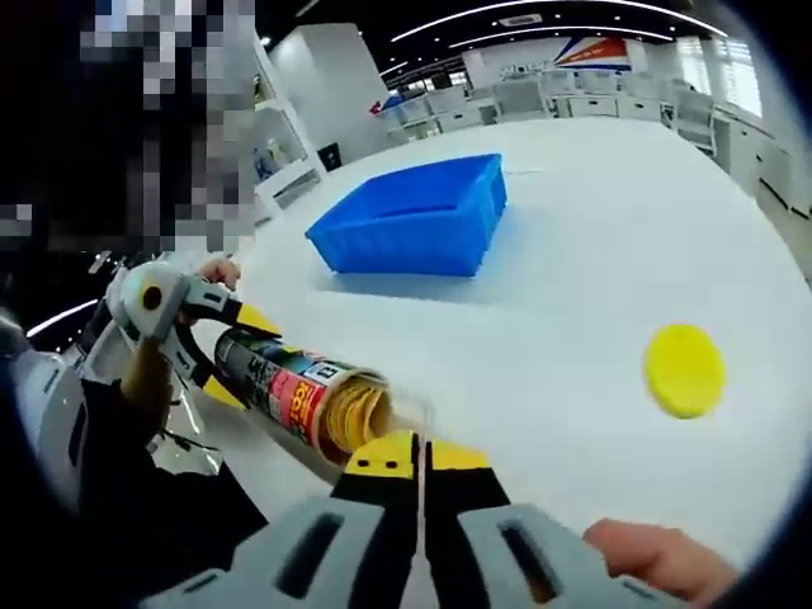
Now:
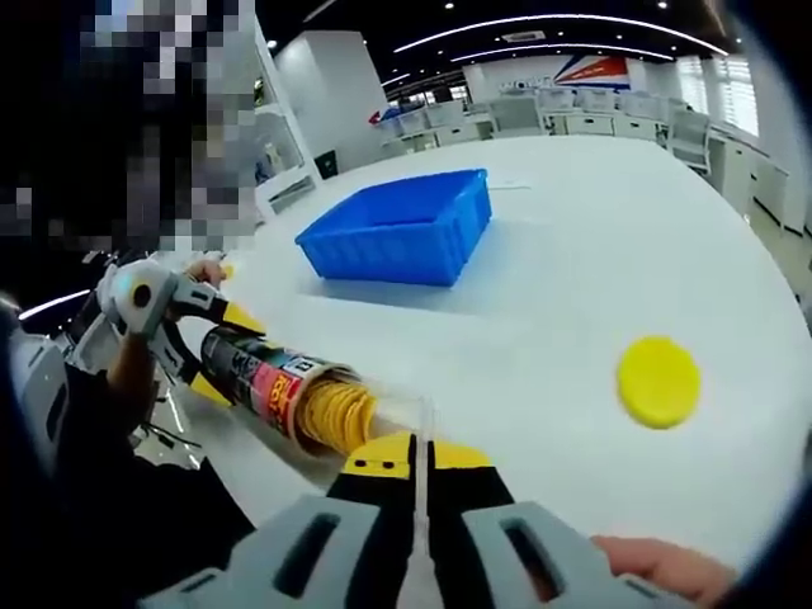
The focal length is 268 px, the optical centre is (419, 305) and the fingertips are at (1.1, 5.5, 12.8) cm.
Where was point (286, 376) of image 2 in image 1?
[307, 383]
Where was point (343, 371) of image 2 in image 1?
[368, 376]
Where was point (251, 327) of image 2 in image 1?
[266, 329]
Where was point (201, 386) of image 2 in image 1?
[214, 389]
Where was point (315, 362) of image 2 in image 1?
[338, 367]
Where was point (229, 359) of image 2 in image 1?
[244, 364]
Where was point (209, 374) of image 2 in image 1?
[223, 377]
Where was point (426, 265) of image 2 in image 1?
[446, 255]
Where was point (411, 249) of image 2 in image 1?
[430, 238]
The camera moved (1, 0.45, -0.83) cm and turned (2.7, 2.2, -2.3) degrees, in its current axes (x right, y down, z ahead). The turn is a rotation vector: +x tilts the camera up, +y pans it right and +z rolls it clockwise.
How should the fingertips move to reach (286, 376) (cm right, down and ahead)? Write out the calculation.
Match in image 1: (307, 383)
Lens distortion: too large to triangulate
Depth ≈ 14.8 cm
Right of the camera ≈ -8.3 cm
Down from the camera ≈ 4.4 cm
From the fingertips = (right, down, depth) − fingertips = (-8.3, 4.4, 14.8) − (1.1, 5.5, 12.8) = (-9.4, -1.1, 2.0) cm
Between the fingers? no
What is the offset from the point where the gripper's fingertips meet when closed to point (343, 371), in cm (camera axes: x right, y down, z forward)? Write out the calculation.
Match in image 1: (368, 376)
Lens distortion: too large to triangulate
Depth ≈ 16.1 cm
Right of the camera ≈ -4.8 cm
Down from the camera ≈ 4.1 cm
From the fingertips = (right, down, depth) − fingertips = (-4.8, 4.1, 16.1) − (1.1, 5.5, 12.8) = (-5.9, -1.4, 3.3) cm
Between the fingers? no
